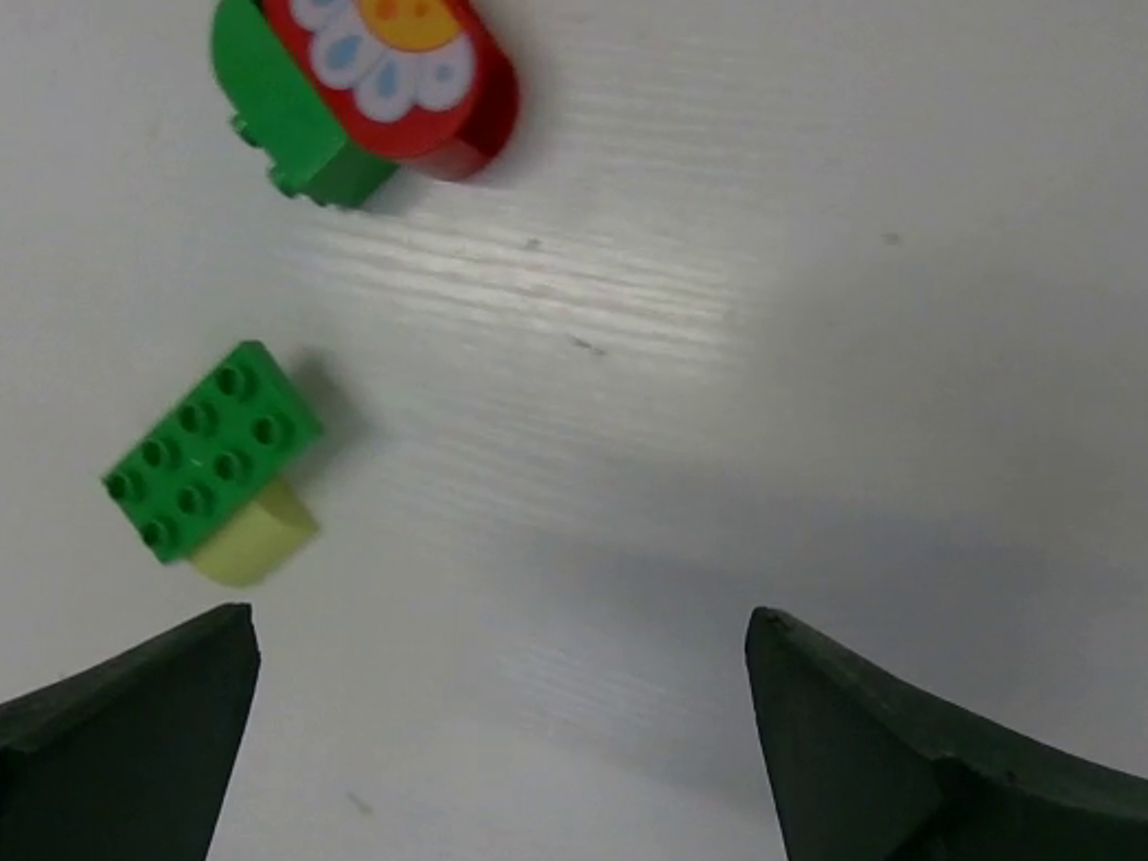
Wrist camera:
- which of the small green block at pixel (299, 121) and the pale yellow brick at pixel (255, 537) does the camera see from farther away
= pale yellow brick
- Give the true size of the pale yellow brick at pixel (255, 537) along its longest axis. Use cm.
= 3.6
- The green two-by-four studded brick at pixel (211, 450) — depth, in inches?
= 9.1
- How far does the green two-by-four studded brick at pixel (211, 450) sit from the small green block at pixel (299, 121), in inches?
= 3.4
